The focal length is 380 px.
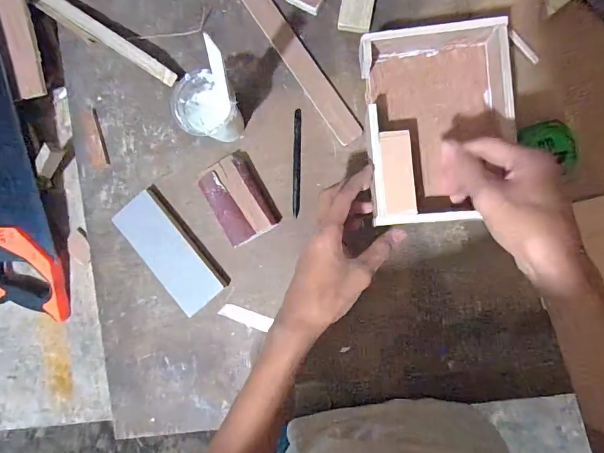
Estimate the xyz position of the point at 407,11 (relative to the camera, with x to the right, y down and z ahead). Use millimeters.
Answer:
(134, -274, 488)

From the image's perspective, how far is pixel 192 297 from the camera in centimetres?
49.9

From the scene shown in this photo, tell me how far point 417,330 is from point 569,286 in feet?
0.77

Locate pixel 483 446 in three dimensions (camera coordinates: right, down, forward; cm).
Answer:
(18.5, 22.4, 39.5)

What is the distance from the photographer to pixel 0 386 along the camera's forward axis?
62.6cm

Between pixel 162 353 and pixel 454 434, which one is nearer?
pixel 454 434

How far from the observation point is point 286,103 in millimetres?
499

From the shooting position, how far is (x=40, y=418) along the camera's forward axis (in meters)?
0.60

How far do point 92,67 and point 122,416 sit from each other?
48.1cm

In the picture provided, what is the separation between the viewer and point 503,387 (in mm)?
453

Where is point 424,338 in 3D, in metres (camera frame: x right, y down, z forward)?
(0.156, 0.142, 0.488)

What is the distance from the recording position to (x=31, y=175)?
0.56 meters

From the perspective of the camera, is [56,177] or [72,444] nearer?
[56,177]

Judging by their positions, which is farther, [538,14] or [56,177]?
[56,177]

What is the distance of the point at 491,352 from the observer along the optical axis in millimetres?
462

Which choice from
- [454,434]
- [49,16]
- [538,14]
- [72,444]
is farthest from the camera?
[72,444]

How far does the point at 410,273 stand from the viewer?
0.49 m

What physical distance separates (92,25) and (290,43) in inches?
10.71

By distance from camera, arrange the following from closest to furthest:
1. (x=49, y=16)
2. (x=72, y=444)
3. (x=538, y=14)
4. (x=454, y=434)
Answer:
(x=454, y=434), (x=538, y=14), (x=49, y=16), (x=72, y=444)

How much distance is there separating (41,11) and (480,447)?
76.6 cm

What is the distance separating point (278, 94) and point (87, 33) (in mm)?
275

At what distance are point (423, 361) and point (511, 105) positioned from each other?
31.4 centimetres

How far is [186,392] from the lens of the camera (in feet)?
1.71
